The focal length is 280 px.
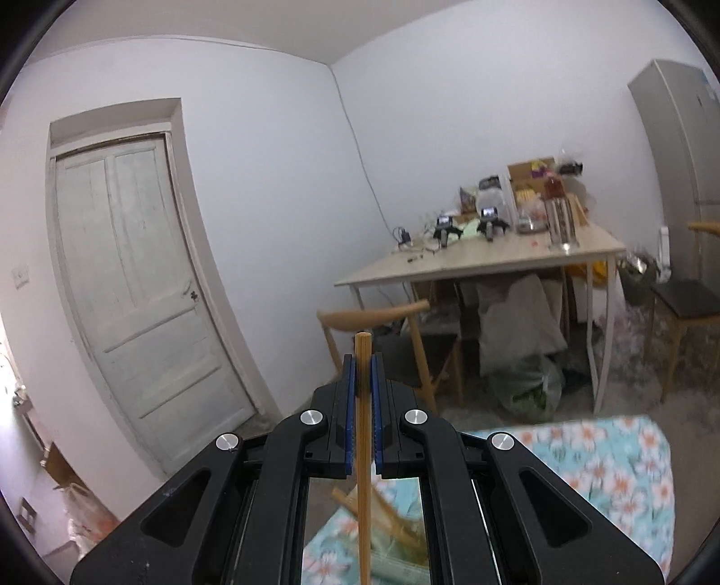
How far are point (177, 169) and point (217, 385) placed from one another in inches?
52.84

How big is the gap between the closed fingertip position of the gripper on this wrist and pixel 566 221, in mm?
910

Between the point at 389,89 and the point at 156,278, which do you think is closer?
the point at 156,278

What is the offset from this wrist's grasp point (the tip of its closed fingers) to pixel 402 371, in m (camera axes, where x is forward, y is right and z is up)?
(0.860, 0.128, -0.239)

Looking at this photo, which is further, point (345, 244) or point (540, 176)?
point (345, 244)

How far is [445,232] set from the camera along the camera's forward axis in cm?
139.5

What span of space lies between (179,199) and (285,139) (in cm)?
86.0

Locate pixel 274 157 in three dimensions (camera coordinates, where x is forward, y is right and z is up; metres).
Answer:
(1.622, -0.630, 0.933)

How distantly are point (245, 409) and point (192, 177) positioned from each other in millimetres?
1452

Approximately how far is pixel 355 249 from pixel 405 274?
1.230 metres

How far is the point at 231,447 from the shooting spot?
0.061m

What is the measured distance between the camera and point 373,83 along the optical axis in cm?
201.1

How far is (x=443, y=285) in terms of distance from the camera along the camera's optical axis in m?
1.878

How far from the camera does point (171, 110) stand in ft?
3.569

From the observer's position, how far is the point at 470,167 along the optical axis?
6.254 feet

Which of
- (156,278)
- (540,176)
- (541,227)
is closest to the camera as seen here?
(541,227)

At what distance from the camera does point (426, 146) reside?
203.3 centimetres

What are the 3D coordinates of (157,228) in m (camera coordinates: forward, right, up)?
(1.223, -1.211, 0.387)

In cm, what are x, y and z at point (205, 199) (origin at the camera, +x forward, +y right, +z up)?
(124.1, -87.2, 52.1)

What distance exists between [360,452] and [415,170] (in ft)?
7.880

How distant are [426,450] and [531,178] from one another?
204.6 cm

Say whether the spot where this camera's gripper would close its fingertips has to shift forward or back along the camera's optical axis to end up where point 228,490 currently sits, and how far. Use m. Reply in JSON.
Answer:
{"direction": "back", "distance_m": 0.080}

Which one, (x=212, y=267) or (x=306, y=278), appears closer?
(x=212, y=267)

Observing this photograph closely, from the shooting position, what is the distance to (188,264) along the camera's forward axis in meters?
1.383

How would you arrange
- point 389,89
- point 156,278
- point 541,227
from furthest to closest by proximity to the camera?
point 389,89, point 156,278, point 541,227

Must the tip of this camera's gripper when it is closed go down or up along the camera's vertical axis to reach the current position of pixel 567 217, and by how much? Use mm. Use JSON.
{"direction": "up", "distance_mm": 292}

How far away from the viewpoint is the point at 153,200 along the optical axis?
1.189 metres
